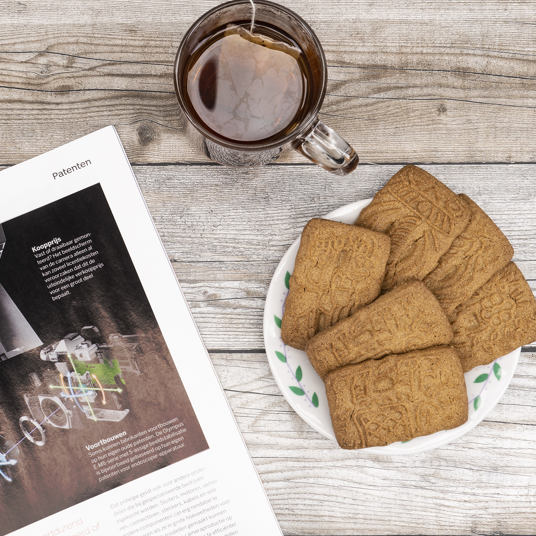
Operator: What's the straight distance from the glass mug at (263, 83) over to the white ceramic plate at (311, 383)? Answer in a sentence.
Robot: It's about 6.0 inches.
Operator: Does the speculaas cookie at (397, 397) fall at a range of less than 9.1 inches from the camera?
Robot: no
Operator: Work out how far the white ceramic plate is from the camera's viewpoint. Tell me briefly.
Robot: Close to 15.2 inches.
Operator: Tell me the distance between the speculaas cookie at (397, 397) and the stack of cookies at (406, 310). Tell me briefly.
Robot: Estimated: 1.7 inches.
Operator: What's the depth to the spot at (132, 520)? Tell me briefly.
Robot: 15.5 inches.
Operator: Guess how far the stack of cookies is from the lens. Tell me briefly.
Robot: Somewhere near 14.1 inches.
Operator: Looking at this photo, what's the depth of the spot at (309, 448)? Answer in a sentence.
Robot: It's roughly 15.9 inches from the lens.
Operator: In this picture, how far from the camera is the glass mug? Tell me briefly.
Robot: About 14.7 inches.
